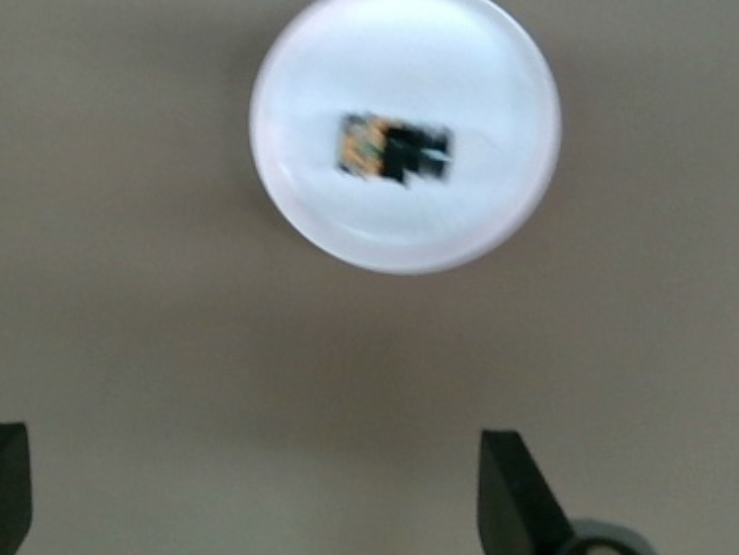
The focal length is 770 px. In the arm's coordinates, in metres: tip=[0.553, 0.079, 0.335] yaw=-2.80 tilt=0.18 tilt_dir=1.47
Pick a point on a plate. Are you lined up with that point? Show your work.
Plate: at (488, 68)
Spot straight below the gripper: (329, 119)
Gap right in the image ~ 0.097 m
Gap up in the image ~ 0.034 m
Image right, in the arm's axes = (cos(yaw), sin(yaw)) = (cos(-2.80), sin(-2.80)) = (-0.942, -0.335)
Image up, in the arm's axes = (-sin(yaw), cos(yaw)) = (0.335, -0.942)
Move = gap right * image right + gap up * image up = 0.097 * (-0.942, -0.335) + 0.034 * (0.335, -0.942) = (-0.080, -0.065) m
New position = tip + move = (0.553, 0.079) + (-0.080, -0.065) = (0.473, 0.014) m
Distance to move = sqrt((-0.080)**2 + (-0.065)**2) = 0.103 m
Lined up (within 0.02 m)? 0.103 >= 0.02, so no
